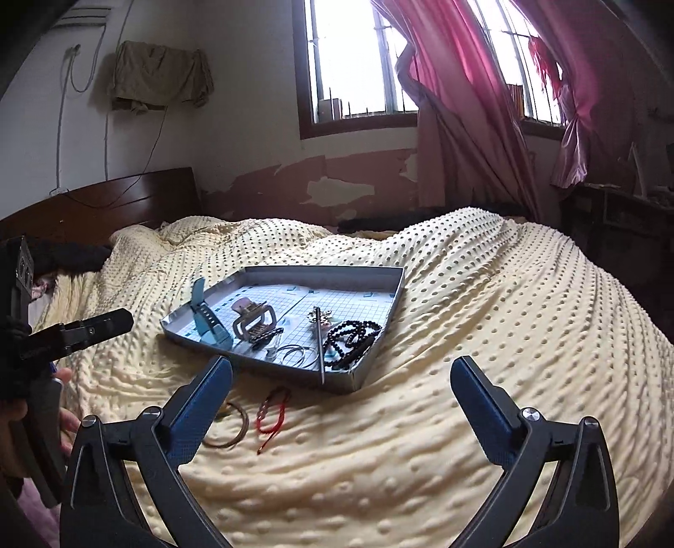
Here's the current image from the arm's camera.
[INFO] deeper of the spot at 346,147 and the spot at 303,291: the spot at 346,147
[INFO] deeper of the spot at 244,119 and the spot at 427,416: the spot at 244,119
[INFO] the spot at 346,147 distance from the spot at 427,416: 4.3 feet
